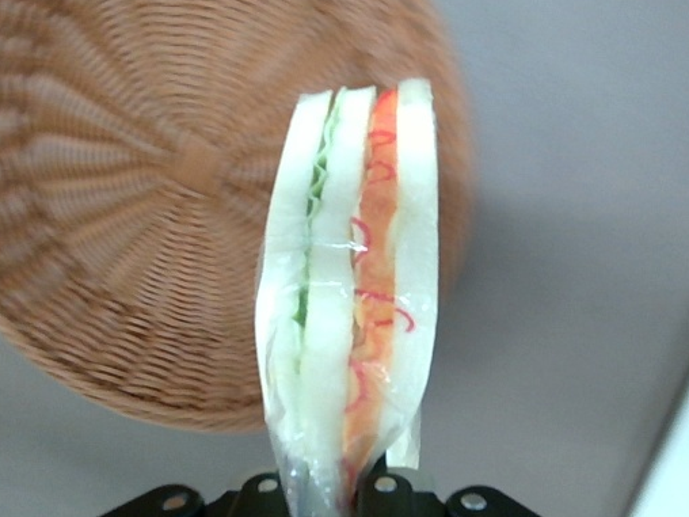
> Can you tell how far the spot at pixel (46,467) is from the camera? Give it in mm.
405 millimetres
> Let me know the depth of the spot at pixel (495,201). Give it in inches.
11.6 inches
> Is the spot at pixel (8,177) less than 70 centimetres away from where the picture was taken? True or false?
true
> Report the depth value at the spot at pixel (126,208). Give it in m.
0.320 metres
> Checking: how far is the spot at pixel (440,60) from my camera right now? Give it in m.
0.226 metres
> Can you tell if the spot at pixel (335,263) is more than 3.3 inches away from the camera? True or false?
true
